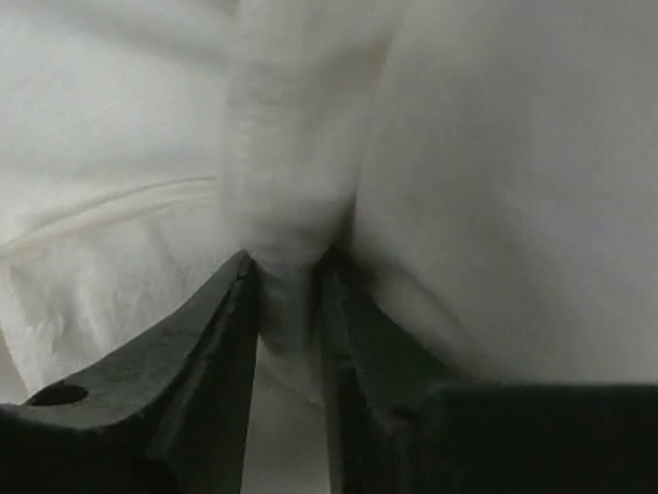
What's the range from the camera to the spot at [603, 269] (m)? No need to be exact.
0.13 m.
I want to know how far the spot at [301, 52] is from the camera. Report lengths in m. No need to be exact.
0.12 m.
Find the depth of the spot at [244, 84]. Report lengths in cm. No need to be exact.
12 cm.
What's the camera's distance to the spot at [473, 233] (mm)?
130 mm.
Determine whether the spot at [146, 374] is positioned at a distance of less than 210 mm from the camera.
Yes.
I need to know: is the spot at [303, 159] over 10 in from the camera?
No.
